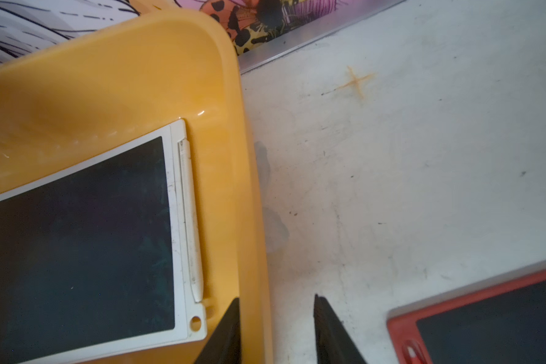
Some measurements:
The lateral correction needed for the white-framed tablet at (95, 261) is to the left.
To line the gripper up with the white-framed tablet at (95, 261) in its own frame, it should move 14.8 centimeters left and 3.4 centimeters down.
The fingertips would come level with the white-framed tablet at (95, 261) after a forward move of 5.9 centimeters.
